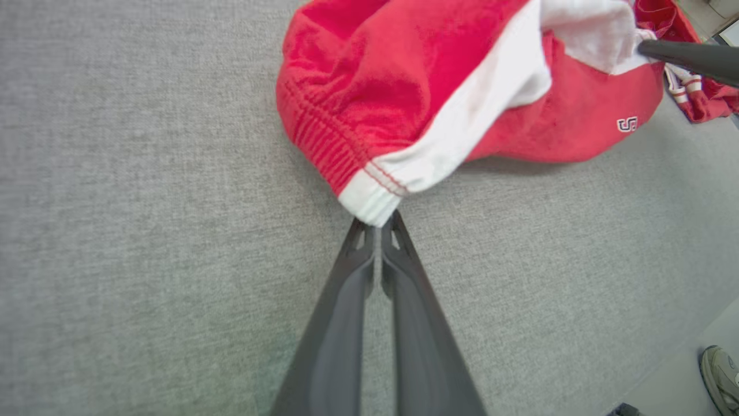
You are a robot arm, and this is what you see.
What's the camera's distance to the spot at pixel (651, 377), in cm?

16.1 centimeters

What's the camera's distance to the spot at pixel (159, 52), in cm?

12.2 centimeters

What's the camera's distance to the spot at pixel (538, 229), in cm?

15.5 centimeters

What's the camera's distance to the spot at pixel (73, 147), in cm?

9.8 centimeters

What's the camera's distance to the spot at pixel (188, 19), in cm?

13.3 centimeters

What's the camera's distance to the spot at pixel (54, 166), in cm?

9.4 centimeters

